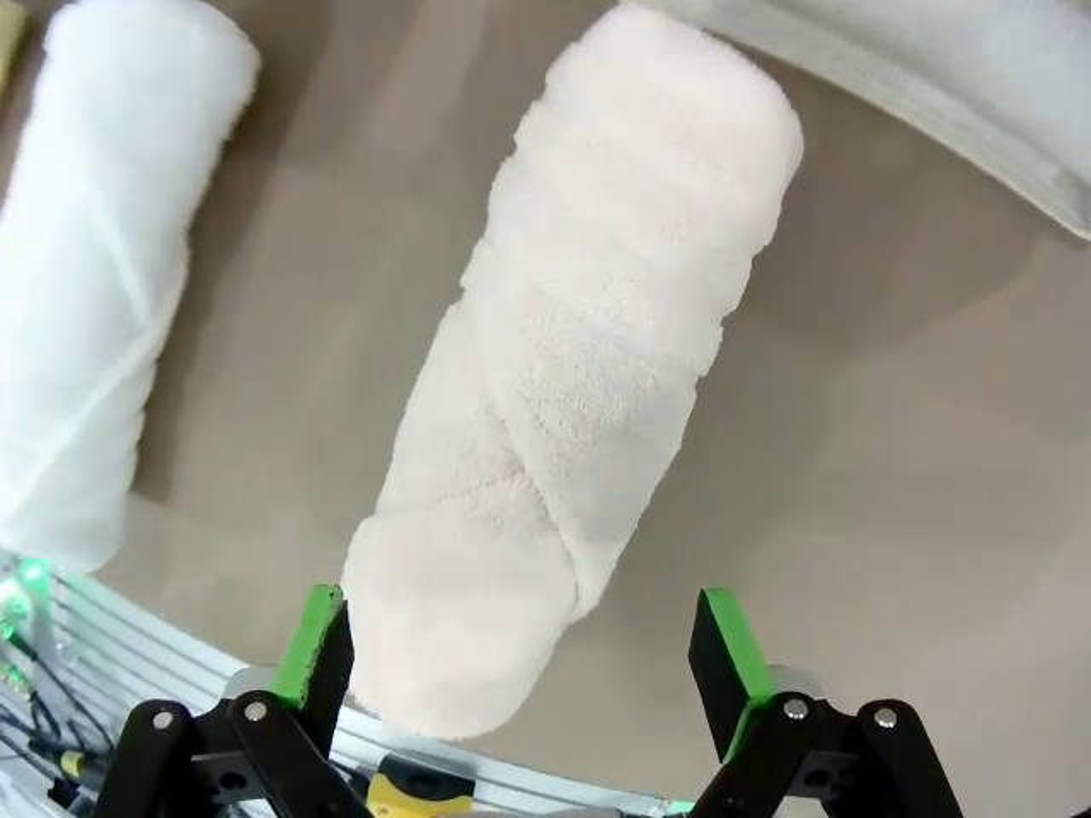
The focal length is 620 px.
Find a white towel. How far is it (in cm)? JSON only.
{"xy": [94, 288], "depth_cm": 15.6}
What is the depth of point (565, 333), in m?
0.139
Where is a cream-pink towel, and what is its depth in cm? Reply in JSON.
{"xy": [580, 374], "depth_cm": 14.1}
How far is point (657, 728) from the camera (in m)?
0.248
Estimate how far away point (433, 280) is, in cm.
20.3
